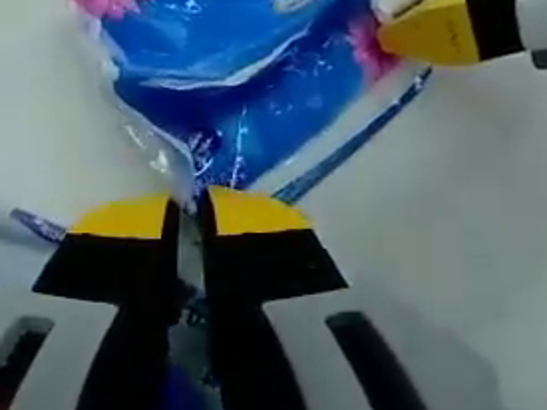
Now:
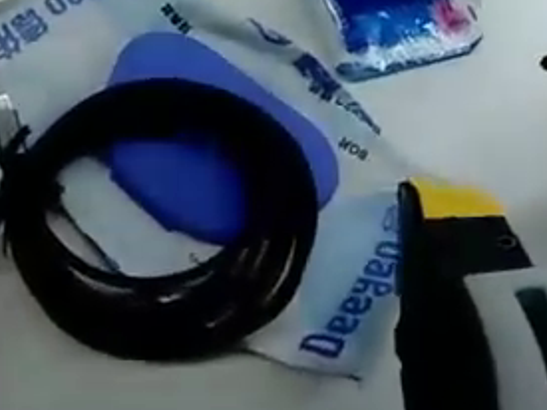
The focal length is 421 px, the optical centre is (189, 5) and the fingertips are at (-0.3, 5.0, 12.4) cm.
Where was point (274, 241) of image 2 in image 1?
out of view
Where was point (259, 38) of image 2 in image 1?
[36, 238]
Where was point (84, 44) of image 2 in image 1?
out of view
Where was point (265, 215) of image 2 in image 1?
out of view
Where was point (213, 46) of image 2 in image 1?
out of view
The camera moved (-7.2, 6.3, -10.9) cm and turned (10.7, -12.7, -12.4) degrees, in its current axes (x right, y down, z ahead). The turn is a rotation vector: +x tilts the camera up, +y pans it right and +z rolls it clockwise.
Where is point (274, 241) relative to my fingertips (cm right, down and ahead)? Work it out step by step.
Same point in image 1: out of view, so can't triangulate
Estimated depth: about 13.0 cm
Right of the camera: about 3.0 cm
Down from the camera: about 8.3 cm
From the fingertips = (right, down, depth) - fingertips = (3.0, 8.3, 13.0) - (-0.3, 5.0, 12.4) = (3.3, 3.3, 0.6) cm
Between the fingers? no
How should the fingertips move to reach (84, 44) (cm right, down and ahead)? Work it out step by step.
Same point in image 1: out of view, so can't triangulate
Estimated depth: about 18.6 cm
Right of the camera: about -4.8 cm
Down from the camera: about 1.8 cm
From the fingertips = (right, down, depth) - fingertips = (-4.8, 1.8, 18.6) - (-0.3, 5.0, 12.4) = (-4.5, -3.2, 6.2) cm
Between the fingers? no
